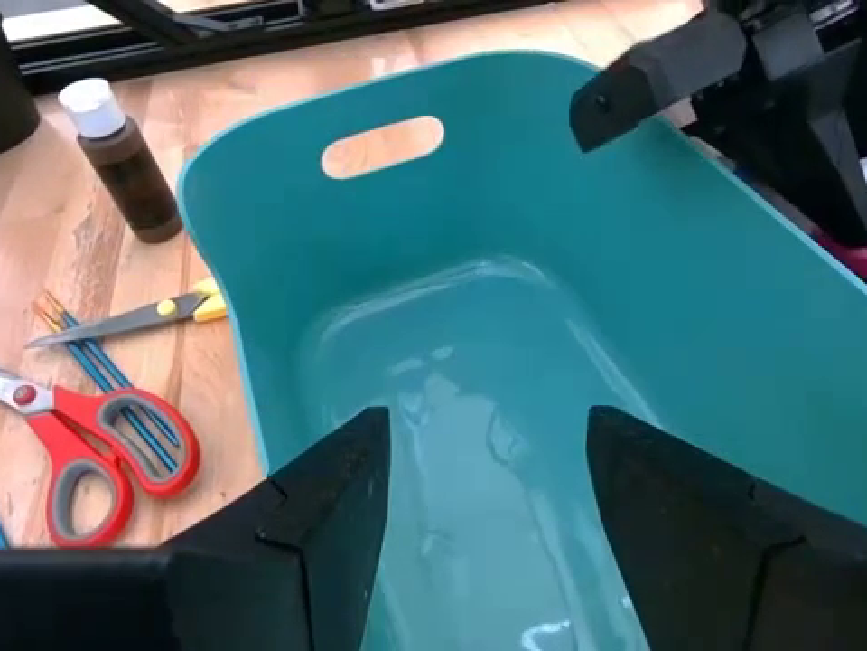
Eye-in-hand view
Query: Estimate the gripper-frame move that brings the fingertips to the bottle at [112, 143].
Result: left by 19.4 centimeters, up by 3.8 centimeters, forward by 25.2 centimeters
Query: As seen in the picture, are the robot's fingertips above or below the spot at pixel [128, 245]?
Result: below
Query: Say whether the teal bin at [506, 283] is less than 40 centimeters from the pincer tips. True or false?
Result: true
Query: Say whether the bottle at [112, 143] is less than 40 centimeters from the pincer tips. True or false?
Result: true
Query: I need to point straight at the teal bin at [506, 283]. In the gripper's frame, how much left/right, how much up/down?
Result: right by 3.2 centimeters, down by 3.7 centimeters
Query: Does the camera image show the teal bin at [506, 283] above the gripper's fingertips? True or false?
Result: true
